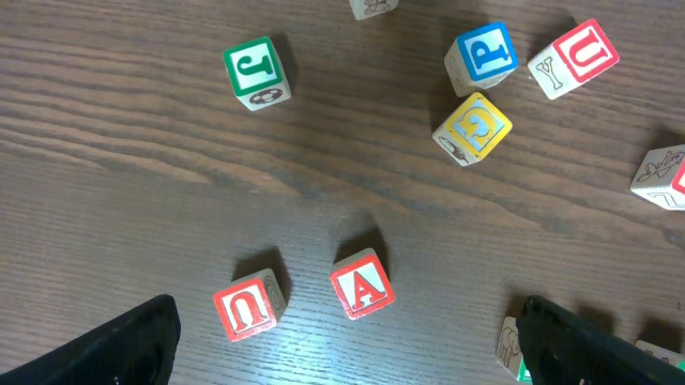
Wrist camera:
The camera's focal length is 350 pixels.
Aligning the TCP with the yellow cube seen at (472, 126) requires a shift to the right.
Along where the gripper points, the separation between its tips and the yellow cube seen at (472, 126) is 5.0in.
